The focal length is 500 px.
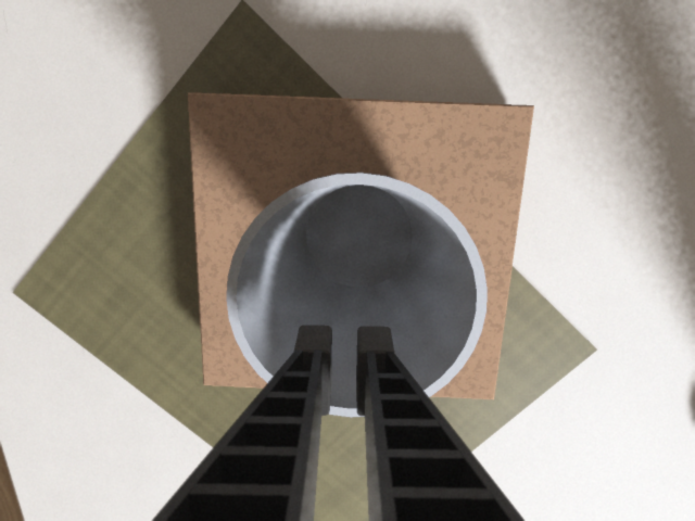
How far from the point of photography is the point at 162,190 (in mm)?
264

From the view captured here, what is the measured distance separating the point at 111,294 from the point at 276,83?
5.92 inches

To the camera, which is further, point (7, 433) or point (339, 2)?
point (7, 433)

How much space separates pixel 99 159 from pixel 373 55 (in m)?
0.15

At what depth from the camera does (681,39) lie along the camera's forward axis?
0.774 feet

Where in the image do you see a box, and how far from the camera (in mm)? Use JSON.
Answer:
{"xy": [353, 139], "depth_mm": 217}

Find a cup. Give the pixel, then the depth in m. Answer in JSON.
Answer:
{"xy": [358, 280], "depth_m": 0.231}

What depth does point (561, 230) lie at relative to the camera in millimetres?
264

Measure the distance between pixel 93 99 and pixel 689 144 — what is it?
30.2 centimetres

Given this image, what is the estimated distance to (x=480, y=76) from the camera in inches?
9.59

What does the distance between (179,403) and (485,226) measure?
0.21 m

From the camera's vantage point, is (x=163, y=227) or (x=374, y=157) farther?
(x=163, y=227)

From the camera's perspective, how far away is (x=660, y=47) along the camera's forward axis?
0.778ft

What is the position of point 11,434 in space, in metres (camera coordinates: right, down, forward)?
(-0.212, 0.110, 0.314)

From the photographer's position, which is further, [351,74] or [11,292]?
[11,292]

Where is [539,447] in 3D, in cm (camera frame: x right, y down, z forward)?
(11.7, 11.4, 30.3)

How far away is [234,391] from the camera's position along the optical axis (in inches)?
11.71

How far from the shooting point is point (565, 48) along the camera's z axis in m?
0.24

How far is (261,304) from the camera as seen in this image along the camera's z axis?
6.57 inches
